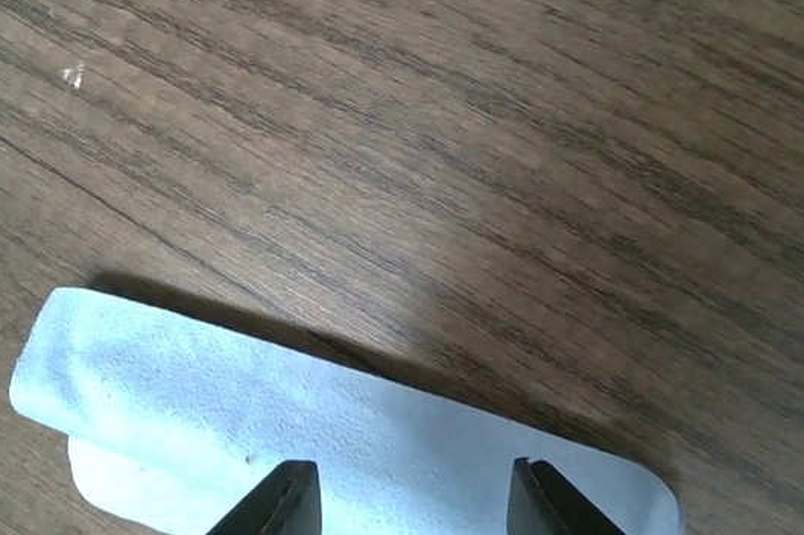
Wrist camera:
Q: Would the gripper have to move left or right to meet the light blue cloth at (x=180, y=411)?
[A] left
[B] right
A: A
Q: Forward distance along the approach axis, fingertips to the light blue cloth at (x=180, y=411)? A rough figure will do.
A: 3 centimetres
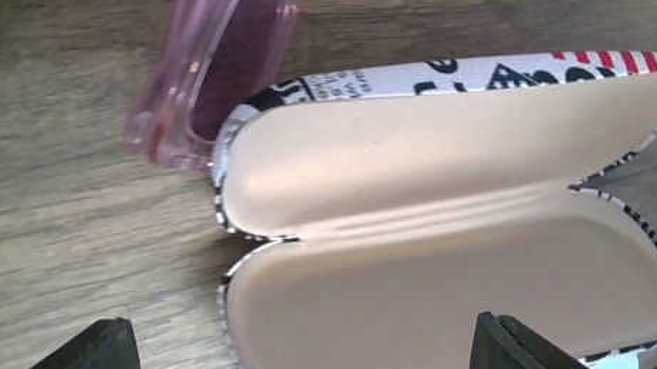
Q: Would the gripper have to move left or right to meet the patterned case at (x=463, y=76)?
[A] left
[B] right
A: B
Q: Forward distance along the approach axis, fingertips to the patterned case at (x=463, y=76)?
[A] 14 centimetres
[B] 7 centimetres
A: B
